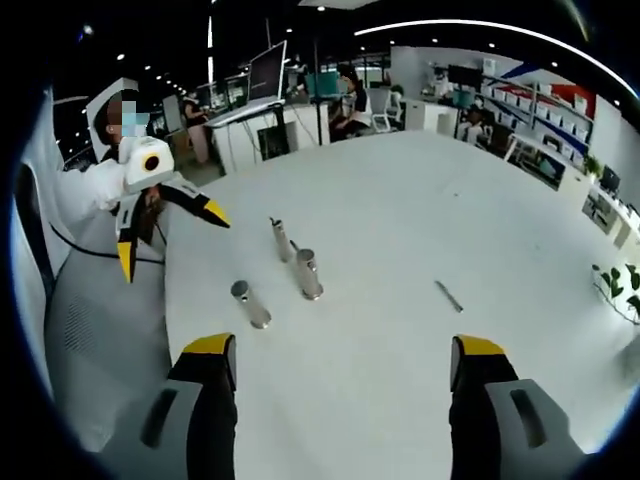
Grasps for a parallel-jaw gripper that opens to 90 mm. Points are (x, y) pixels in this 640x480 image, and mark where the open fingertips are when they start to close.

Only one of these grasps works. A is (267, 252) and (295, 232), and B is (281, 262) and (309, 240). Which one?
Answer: A

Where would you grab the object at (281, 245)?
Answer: [[268, 246], [287, 232]]

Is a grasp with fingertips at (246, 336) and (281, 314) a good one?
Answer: No

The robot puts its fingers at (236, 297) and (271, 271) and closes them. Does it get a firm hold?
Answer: No

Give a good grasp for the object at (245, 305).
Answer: [[234, 316], [266, 295]]

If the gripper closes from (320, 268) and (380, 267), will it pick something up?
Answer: No

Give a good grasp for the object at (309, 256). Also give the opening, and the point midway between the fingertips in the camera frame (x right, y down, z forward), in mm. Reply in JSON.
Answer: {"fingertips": [[291, 273], [328, 276]], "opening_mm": 41, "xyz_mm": [-25, 32, 228]}

